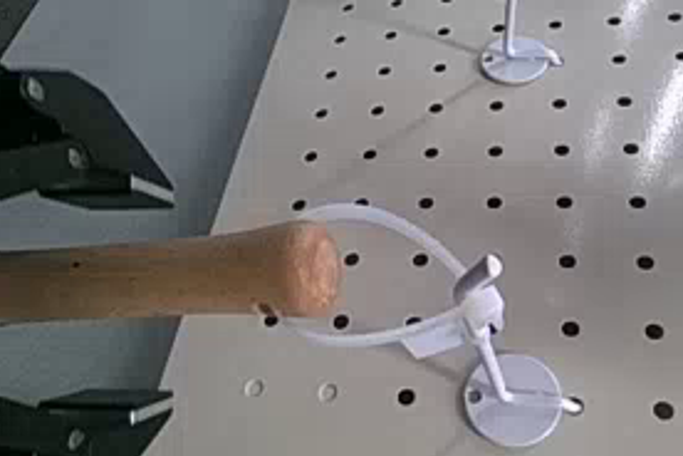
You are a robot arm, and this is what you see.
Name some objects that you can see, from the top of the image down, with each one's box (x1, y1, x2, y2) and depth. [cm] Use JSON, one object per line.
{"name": "white ring tool holder", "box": [480, 0, 564, 84], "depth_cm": 26.4}
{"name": "white ring tool holder", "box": [287, 206, 582, 446], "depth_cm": 18.3}

